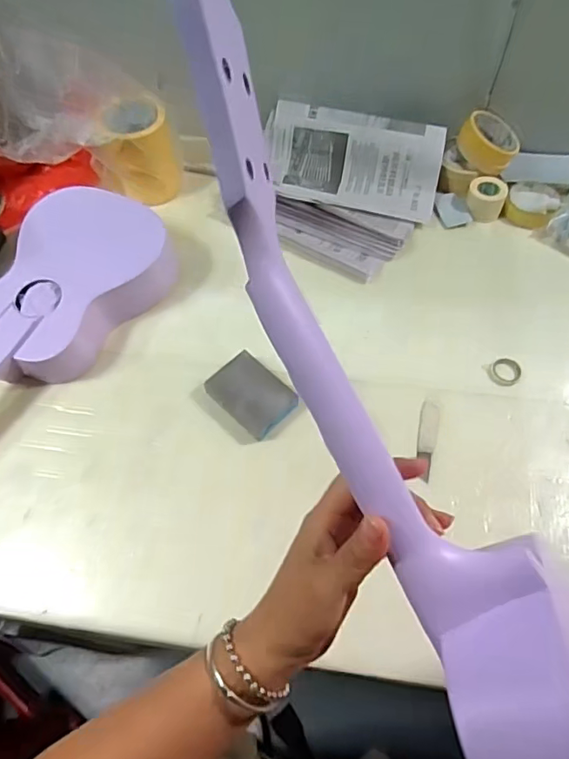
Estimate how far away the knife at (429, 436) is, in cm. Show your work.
Edge pixels: (434, 401), (424, 481)
Actual span across the view ≈ 9.7 cm
Span in pixels = sqrt((434 - 424)^2 + (481 - 401)^2) = 81 px
Focal length ≈ 530 px
Depth = focal length * actual span / span in pixels = 530 * 9.7 / 81 = 63.5 cm
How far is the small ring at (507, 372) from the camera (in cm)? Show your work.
Edge pixels: (489, 372), (521, 372)
Actual span across the view ≈ 4.1 cm
Span in pixels = 521 - 489 = 32 px
Depth = focal length * actual span / span in pixels = 530 * 4.1 / 32 = 67.9 cm
